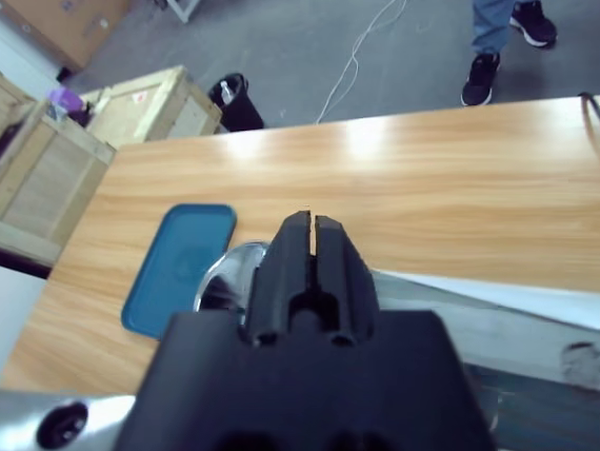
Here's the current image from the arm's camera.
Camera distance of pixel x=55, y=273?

Around 676mm.

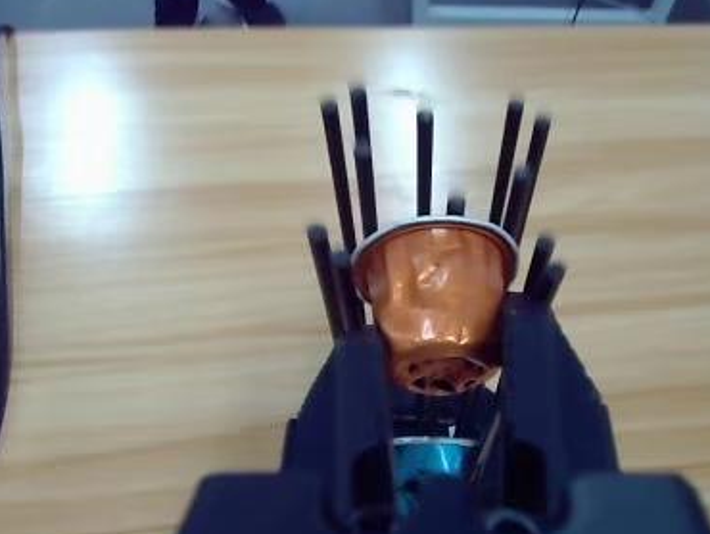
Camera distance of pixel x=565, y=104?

Around 420mm.

